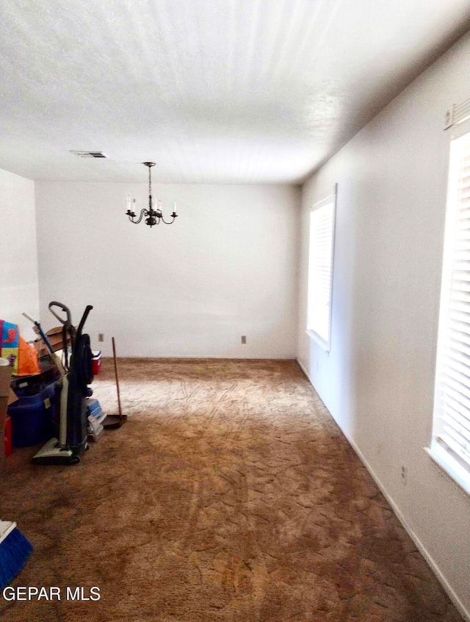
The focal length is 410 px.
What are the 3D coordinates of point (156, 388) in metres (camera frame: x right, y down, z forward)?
(-0.94, 0.92, 4.89)

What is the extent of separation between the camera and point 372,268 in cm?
295

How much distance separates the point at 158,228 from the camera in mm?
6000

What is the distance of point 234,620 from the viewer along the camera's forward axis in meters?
1.77

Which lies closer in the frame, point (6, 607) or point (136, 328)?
point (6, 607)

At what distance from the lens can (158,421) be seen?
393cm

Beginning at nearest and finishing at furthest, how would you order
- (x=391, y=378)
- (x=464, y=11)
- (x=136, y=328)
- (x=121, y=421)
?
(x=464, y=11) < (x=391, y=378) < (x=121, y=421) < (x=136, y=328)

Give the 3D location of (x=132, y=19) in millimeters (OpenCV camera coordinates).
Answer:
(-434, -1235, 1734)

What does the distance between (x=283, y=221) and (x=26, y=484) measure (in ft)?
15.0

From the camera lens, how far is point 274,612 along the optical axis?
182 centimetres

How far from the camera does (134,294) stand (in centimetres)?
611

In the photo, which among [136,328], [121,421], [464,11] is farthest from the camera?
[136,328]

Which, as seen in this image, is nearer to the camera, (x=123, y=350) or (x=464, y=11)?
(x=464, y=11)

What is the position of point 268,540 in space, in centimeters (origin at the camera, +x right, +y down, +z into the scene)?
(19, 128, 228)

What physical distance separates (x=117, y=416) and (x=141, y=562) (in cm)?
196

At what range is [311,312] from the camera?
17.4 feet

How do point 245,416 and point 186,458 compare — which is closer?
point 186,458

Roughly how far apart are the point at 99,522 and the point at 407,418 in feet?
6.28

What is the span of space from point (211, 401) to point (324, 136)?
112 inches

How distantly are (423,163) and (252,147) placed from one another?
189 cm

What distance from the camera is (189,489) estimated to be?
2.79 meters

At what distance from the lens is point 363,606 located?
1844 mm

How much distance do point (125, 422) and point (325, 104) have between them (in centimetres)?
316
